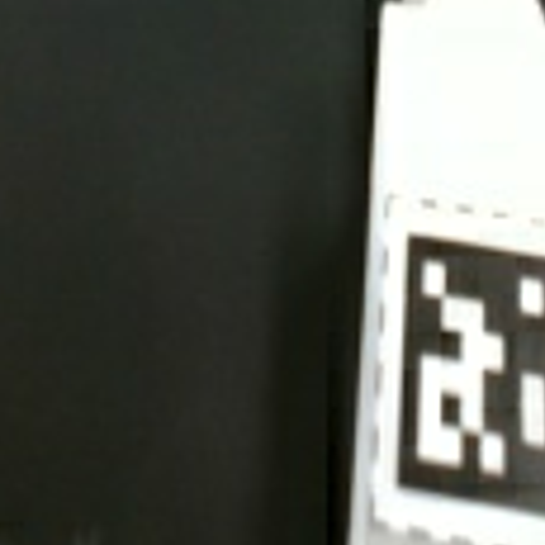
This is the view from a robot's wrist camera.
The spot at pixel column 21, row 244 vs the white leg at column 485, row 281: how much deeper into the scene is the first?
roughly 0.044 meters
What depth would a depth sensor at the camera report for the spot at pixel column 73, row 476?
roughly 0.120 meters
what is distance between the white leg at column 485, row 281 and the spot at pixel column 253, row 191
roughly 0.053 meters
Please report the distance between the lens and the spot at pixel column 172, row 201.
roughly 0.133 meters
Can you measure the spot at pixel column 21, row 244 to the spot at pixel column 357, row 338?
roughly 0.057 meters
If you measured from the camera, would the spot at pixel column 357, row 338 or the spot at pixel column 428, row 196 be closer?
the spot at pixel column 428, row 196
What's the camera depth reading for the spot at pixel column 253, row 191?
roughly 0.132 meters
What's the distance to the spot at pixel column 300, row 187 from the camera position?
roughly 0.132 meters
